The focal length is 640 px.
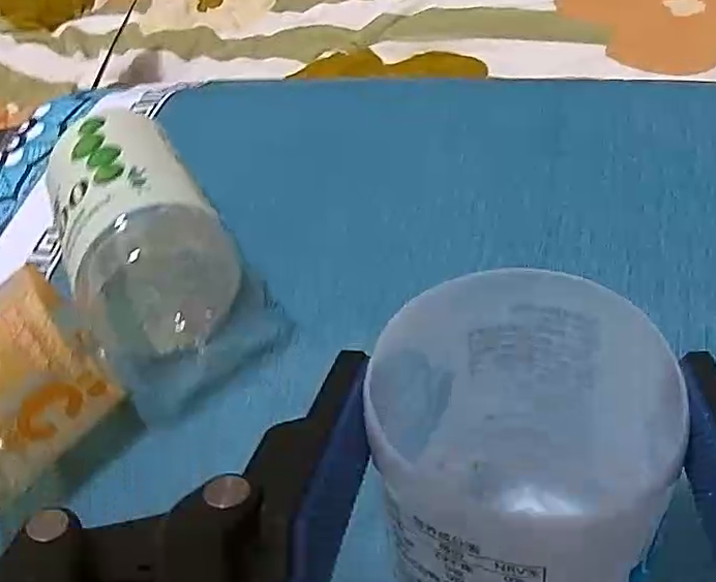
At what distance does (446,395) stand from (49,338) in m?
0.141

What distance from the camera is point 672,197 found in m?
0.218

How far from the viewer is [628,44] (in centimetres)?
58.2

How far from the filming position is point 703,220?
0.208m

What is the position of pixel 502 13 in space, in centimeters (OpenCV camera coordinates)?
(15.7, -31.8, 66.7)

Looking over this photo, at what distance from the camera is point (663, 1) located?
610mm

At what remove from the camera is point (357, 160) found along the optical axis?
27.8 cm

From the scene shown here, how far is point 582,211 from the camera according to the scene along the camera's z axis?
227 mm

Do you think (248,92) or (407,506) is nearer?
(407,506)

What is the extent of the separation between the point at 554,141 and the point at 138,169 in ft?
0.551

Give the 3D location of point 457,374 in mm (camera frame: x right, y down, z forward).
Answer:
(17, 14, 107)

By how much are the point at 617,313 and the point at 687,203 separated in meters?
0.140

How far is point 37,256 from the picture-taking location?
30.0cm

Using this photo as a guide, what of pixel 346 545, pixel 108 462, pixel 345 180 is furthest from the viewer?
pixel 345 180

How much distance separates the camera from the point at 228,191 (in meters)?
0.287

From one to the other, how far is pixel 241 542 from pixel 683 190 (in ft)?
0.696

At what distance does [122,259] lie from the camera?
0.642ft

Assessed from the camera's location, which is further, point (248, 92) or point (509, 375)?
point (248, 92)

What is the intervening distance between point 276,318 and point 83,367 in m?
0.075

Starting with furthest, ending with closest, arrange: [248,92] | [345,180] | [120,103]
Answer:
[120,103]
[248,92]
[345,180]

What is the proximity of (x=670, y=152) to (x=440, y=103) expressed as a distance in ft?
0.366

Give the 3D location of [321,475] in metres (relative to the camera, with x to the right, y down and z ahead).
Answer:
(-0.006, 0.026, 0.087)

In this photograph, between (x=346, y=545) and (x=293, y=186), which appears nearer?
(x=346, y=545)
